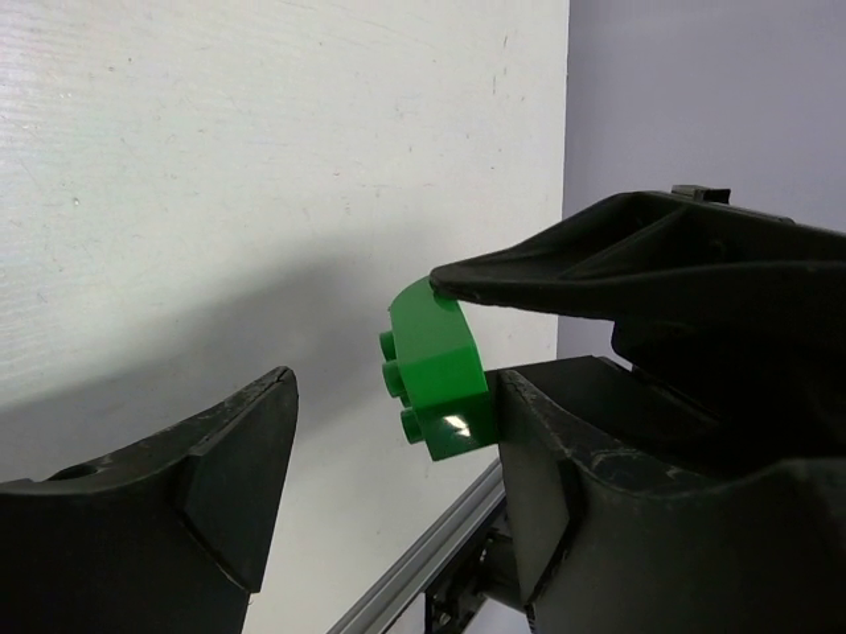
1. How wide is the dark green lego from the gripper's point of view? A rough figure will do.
2 centimetres
